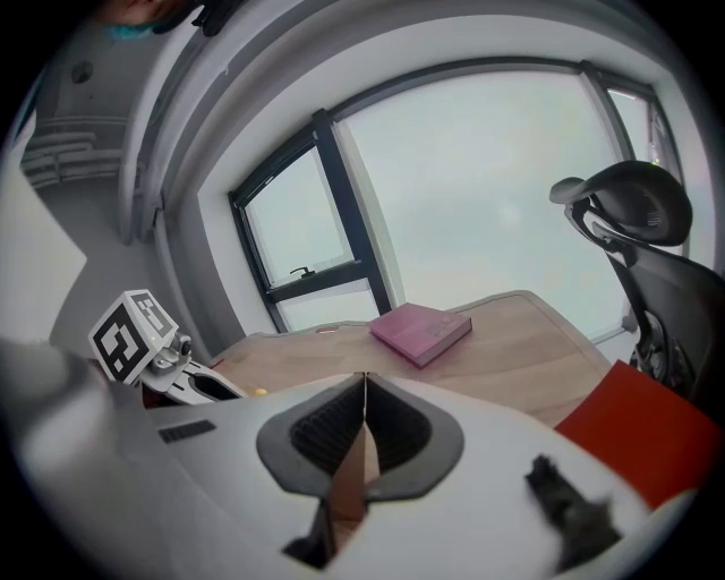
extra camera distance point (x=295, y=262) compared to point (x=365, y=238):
30.8 cm
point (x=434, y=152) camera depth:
64.9 cm
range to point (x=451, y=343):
31.6 cm
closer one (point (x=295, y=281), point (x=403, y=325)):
point (x=403, y=325)
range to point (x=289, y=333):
74.1 cm
